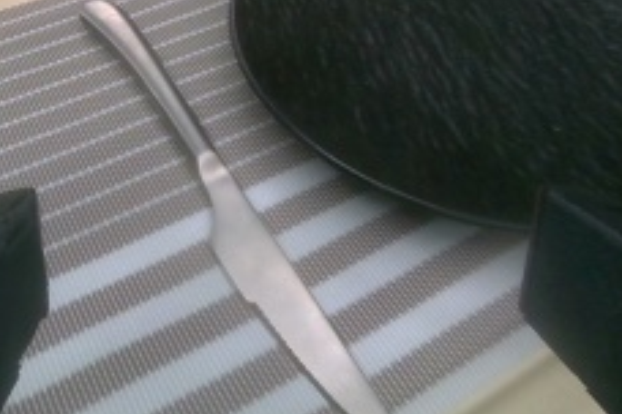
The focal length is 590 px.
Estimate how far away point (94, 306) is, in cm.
19.4
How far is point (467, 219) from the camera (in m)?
0.187
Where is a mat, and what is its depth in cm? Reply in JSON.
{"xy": [99, 330], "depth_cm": 18.9}
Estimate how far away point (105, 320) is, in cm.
19.1
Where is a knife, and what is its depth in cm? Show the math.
Pixel: (249, 232)
Edge pixels: (211, 243), (255, 215)
Apparent size = √((255 - 211)² + (243 - 215)²) = 52 px
Real size ≈ 1.9 cm
Distance = focal length · real size / apparent size = 590 · 1.9 / 52 = 21.6 cm
